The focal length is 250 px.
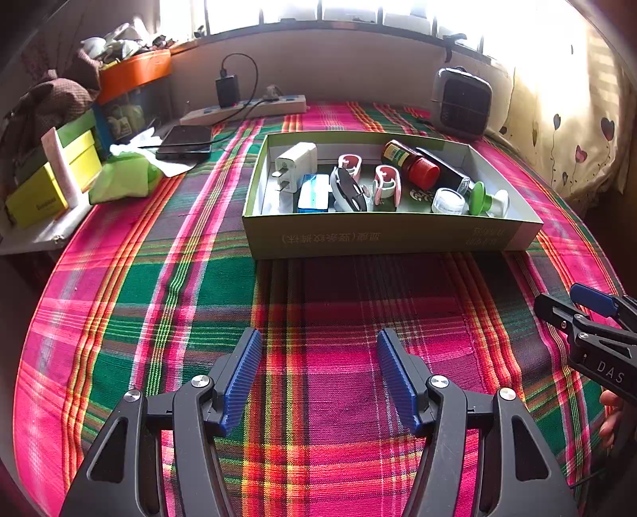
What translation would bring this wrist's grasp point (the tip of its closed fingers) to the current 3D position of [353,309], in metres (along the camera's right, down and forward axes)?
(0.021, -0.013, 0.006)

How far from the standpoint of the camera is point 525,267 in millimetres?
156

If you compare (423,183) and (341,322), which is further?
(423,183)

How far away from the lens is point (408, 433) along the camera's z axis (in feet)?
0.301

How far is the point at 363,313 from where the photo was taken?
135 mm

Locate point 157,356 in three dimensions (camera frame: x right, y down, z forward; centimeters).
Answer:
(-9.4, 5.0, 11.4)

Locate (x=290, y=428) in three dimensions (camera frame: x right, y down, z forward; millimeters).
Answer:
(-12, 73, 96)

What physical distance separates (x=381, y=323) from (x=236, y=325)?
81 millimetres

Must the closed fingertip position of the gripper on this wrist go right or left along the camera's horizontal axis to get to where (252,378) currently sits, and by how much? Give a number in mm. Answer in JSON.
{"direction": "left", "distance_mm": 28}

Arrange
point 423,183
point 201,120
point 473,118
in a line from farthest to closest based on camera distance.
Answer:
point 201,120
point 473,118
point 423,183

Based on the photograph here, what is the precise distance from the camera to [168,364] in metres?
0.112

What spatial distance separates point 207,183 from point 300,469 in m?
0.257

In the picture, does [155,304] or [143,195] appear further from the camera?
[143,195]

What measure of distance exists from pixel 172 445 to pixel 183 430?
0.221 ft

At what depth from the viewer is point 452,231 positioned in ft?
0.475

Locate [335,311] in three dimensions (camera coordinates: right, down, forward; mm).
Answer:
(10, 23, 136)

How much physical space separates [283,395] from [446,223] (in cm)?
13.7

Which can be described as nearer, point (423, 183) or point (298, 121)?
point (423, 183)

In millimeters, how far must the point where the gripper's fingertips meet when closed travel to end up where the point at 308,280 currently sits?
35

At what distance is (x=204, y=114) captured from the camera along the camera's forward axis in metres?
0.368

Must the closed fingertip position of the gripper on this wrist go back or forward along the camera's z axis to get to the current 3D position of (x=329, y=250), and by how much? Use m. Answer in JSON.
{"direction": "forward", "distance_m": 0.023}

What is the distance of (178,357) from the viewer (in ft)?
0.378

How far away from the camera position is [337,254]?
15.7 cm

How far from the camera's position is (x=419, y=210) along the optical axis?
193 millimetres

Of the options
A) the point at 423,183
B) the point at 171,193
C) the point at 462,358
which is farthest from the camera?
the point at 171,193

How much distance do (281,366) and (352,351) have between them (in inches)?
1.46
